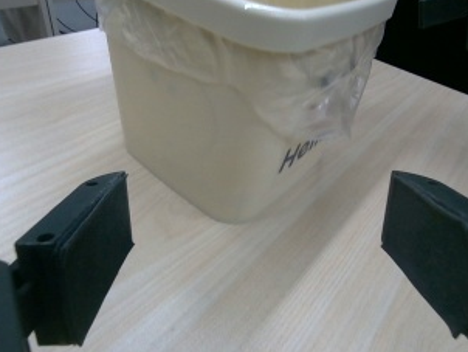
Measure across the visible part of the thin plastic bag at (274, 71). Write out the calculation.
Real size ≈ 15.4 cm
Edge pixels: (130, 49), (362, 85)
Size in the image = sqrt((362 - 130)^2 + (85 - 49)^2) = 235 px
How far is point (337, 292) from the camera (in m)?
0.216
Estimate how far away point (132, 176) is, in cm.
27.1
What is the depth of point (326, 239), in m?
0.248
